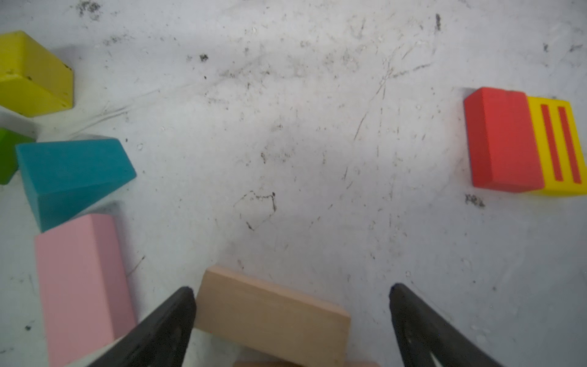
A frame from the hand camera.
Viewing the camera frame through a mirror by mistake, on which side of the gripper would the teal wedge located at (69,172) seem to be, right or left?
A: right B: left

A

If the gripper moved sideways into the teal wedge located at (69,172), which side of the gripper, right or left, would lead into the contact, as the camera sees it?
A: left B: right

A

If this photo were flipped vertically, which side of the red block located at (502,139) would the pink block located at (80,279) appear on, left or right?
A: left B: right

A

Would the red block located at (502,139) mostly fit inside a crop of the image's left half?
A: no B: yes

A

